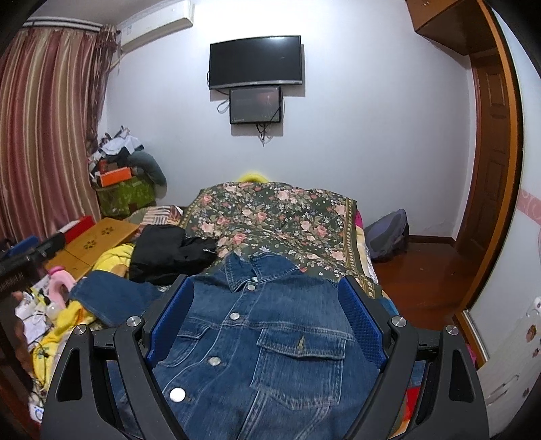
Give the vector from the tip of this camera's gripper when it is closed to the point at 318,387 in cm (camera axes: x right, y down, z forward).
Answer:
(6.9, 17.2, 7.0)

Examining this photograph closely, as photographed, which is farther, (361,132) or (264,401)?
(361,132)

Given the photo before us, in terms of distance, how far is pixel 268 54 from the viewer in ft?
3.900

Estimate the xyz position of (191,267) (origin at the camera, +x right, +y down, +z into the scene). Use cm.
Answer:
(-19.7, 12.0, 54.3)

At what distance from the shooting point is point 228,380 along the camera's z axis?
203 millimetres

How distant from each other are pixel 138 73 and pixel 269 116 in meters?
1.464

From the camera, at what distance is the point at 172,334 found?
0.079m

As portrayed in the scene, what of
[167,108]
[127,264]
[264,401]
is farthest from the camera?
[167,108]

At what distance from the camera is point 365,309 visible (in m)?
0.082

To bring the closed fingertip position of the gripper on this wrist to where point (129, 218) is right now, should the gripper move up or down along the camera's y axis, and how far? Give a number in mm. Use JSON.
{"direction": "up", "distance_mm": 72}

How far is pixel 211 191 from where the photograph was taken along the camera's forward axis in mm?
950

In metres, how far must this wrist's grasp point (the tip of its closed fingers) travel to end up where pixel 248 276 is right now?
0.355

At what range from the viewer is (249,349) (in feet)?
0.898

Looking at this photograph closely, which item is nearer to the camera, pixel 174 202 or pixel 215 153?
pixel 215 153

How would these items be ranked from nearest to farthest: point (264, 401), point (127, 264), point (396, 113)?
point (264, 401)
point (127, 264)
point (396, 113)

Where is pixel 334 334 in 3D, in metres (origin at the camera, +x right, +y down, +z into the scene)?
(0.110, 0.172, 0.280)

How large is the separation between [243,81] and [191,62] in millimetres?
564

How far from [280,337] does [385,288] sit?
1.198 m

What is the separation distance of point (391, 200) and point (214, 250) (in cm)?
160.8

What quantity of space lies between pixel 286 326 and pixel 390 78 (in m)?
1.849

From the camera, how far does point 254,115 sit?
4.610ft

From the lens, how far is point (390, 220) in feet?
4.531

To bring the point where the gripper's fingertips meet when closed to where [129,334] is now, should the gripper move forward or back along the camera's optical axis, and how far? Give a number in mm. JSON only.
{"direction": "back", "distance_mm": 67}

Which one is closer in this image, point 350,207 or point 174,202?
point 350,207

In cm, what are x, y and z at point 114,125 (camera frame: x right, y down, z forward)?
(-160.7, -106.5, 163.1)

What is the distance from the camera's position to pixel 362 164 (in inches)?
58.64

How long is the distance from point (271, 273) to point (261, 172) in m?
1.326
